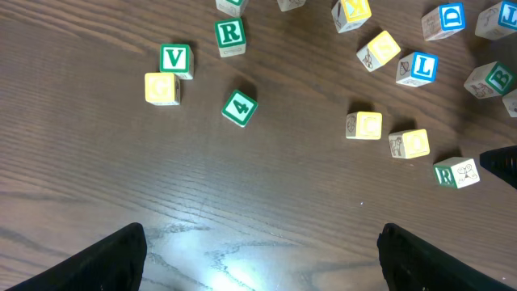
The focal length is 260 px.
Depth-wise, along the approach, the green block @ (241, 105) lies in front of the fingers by 20 cm.
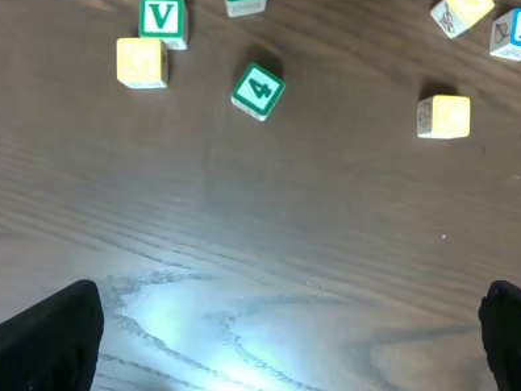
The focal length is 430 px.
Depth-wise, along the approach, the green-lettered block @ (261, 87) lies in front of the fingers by 23 cm.
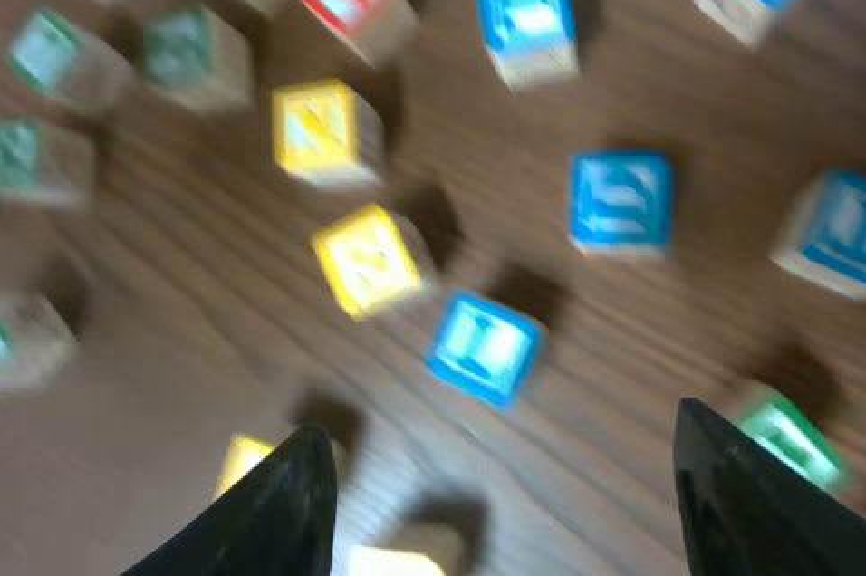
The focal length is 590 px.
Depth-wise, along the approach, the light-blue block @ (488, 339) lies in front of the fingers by 10 cm.
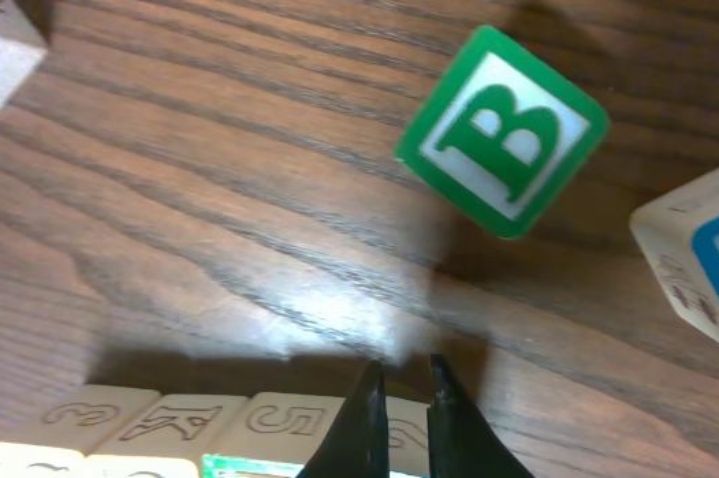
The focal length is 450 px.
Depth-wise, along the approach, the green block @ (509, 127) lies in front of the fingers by 1 cm.
